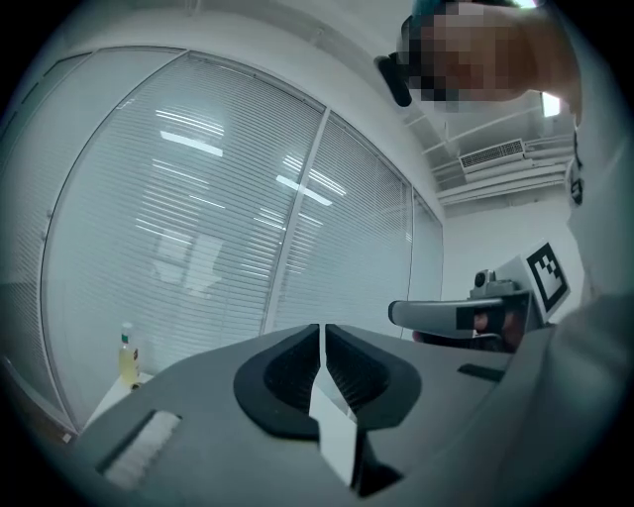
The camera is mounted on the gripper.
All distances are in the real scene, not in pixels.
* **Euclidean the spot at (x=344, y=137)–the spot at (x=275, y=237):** 33.5 inches
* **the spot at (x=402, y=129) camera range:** 57.9 inches
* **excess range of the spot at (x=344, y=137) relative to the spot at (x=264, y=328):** 13.4 inches
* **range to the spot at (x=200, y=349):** 16.1 inches
